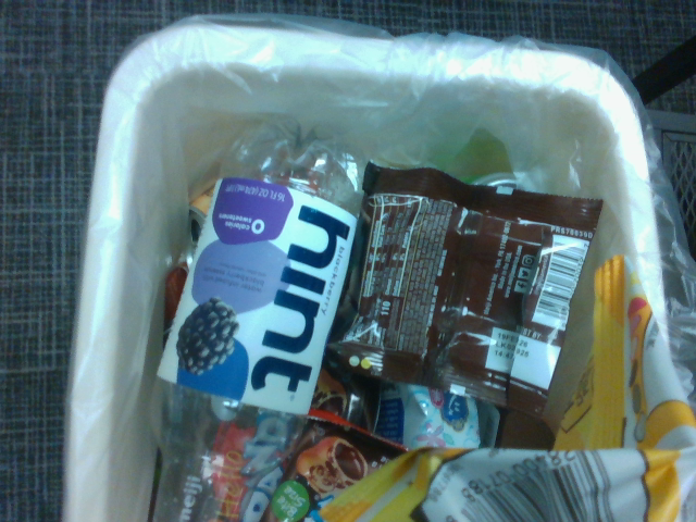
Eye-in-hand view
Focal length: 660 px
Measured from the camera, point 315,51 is 29.9 centimeters away.
